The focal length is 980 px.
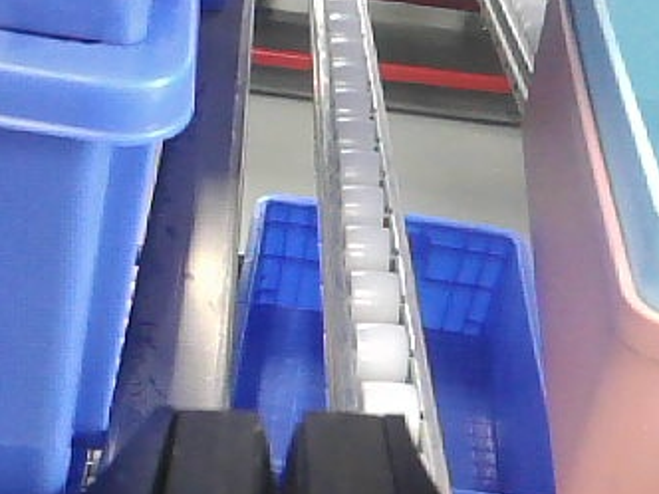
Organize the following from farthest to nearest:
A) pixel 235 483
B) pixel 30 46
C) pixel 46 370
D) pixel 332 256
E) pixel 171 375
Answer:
pixel 332 256
pixel 171 375
pixel 46 370
pixel 30 46
pixel 235 483

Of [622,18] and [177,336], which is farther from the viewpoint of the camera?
[622,18]

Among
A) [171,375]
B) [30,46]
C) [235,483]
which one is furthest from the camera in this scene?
[171,375]

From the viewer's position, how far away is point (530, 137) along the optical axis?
0.501 meters

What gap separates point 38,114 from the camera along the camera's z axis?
21.3 centimetres

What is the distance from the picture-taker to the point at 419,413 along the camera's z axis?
1.279 feet

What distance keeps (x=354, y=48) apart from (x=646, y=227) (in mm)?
392

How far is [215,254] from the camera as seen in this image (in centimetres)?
40.9

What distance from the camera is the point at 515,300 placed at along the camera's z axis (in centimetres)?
130.4

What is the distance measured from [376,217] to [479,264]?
0.906m

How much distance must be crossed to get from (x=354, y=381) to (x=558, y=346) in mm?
82

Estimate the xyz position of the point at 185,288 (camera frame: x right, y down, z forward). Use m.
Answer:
(-0.057, 0.017, 0.386)

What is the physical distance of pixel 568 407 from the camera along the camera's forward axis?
13.52 inches

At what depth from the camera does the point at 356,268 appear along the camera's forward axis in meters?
0.458

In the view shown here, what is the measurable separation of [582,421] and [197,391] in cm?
13.5

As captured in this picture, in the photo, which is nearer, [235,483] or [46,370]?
[235,483]

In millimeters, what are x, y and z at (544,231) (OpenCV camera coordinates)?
(92, -7, 430)

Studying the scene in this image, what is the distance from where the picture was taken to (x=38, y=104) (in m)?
0.212

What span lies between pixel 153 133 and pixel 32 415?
108 millimetres

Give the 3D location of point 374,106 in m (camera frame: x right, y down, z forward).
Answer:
(0.026, -0.084, 0.592)

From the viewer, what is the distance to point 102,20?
22.0 centimetres

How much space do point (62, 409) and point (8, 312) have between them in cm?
4.3

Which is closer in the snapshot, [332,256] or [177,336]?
[177,336]
